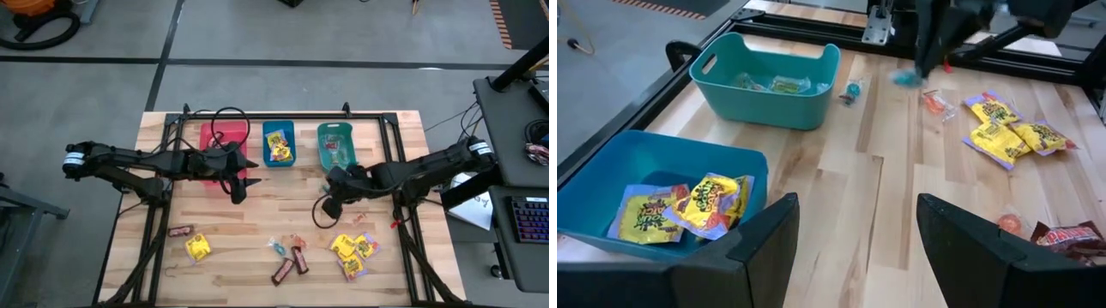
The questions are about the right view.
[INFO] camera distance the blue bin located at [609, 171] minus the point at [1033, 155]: -10 cm
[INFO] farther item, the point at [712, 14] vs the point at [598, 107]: the point at [712, 14]
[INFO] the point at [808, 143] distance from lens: 41 cm
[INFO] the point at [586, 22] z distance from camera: 230 cm
